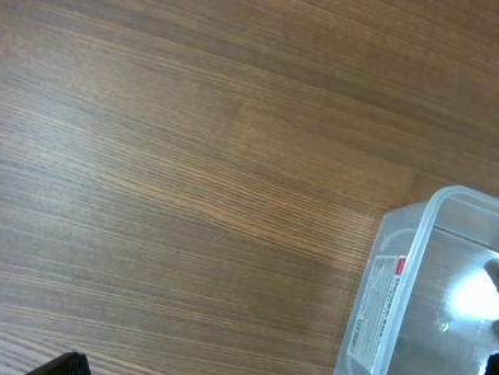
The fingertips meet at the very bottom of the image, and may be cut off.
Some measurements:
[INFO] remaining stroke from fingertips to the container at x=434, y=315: 22.6 cm
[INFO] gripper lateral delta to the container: 12.9 cm to the right
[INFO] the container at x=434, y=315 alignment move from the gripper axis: 12.9 cm to the right and 16.0 cm down
